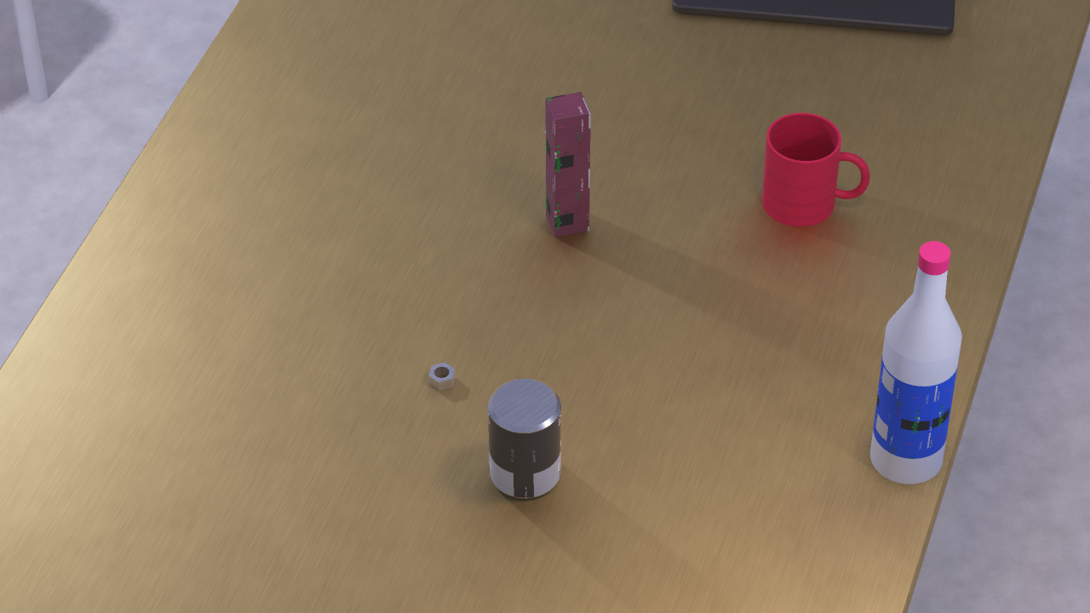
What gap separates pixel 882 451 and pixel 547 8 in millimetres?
832

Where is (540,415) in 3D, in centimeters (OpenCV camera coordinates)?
(-0.5, 11.0, 276.4)

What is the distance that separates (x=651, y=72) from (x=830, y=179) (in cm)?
32.4

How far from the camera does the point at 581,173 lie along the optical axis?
3039 millimetres

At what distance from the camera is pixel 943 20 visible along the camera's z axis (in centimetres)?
334.7

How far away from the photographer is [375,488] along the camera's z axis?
9.325 ft

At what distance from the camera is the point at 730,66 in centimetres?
330.5

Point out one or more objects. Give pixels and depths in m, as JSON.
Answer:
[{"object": "nut", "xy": [441, 371], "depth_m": 2.949}, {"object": "box", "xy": [567, 163], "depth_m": 3.024}]

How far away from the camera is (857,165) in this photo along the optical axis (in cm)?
307.2

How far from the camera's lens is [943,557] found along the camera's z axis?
12.108 feet

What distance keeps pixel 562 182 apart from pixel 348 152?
11.73 inches

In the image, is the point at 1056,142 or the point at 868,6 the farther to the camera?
the point at 1056,142

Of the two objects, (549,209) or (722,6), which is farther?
(722,6)

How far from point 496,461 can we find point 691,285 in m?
0.369

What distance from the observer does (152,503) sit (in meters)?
2.828

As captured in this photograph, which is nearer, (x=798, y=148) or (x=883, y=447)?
(x=883, y=447)

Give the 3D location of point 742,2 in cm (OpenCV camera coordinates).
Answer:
(24.4, -37.3, 337.1)

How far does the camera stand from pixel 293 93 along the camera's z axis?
3274mm
